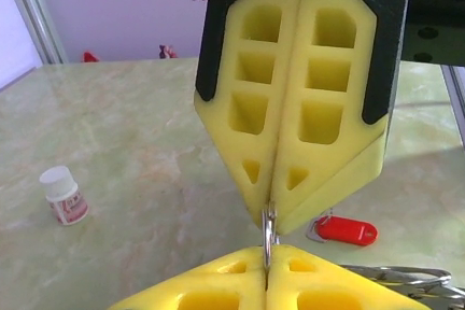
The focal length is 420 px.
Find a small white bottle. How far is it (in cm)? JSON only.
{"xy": [64, 196], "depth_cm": 38.2}
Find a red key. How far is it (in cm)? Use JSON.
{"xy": [329, 227], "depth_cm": 33.9}
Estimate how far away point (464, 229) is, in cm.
32.4
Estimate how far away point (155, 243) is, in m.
0.360
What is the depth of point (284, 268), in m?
0.078
